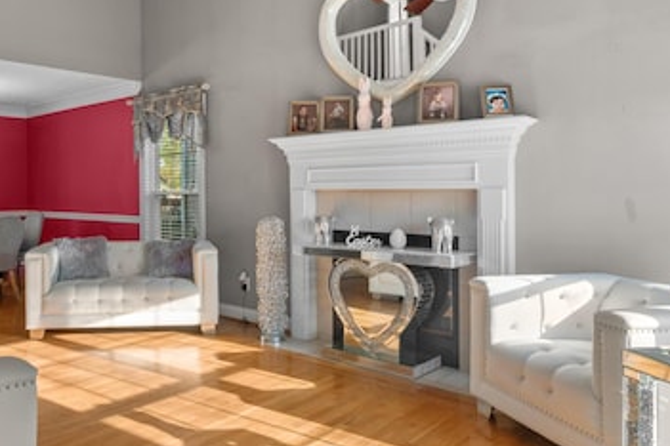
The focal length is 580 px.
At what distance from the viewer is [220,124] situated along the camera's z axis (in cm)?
535

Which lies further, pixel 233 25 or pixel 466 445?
pixel 233 25

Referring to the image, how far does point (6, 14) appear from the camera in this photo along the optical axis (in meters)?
4.80

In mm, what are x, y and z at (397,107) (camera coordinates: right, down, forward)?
(423, -834, 4305)

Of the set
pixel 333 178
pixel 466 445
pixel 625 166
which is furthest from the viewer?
pixel 333 178

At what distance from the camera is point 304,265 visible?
4770mm

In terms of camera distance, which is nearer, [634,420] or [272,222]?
[634,420]

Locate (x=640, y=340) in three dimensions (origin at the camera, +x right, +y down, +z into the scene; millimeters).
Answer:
(1105, 432, 2442)

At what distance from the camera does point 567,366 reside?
286 cm

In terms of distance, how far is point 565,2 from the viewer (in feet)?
12.0

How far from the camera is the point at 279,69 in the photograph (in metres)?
4.93

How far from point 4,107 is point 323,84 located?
549cm

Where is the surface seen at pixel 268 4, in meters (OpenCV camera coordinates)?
(-0.59, -1.90, 4.97)

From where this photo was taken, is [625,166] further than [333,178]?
No

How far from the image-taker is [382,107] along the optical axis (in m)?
4.28

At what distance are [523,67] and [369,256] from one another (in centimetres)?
152

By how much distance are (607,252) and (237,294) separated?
3020mm

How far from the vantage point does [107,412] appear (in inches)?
120

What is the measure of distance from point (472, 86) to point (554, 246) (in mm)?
1131

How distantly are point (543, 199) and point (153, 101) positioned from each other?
3.84m

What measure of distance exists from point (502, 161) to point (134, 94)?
414 centimetres

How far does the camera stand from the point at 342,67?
14.6 feet

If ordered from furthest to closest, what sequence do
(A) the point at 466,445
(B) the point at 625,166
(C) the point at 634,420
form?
(B) the point at 625,166
(A) the point at 466,445
(C) the point at 634,420
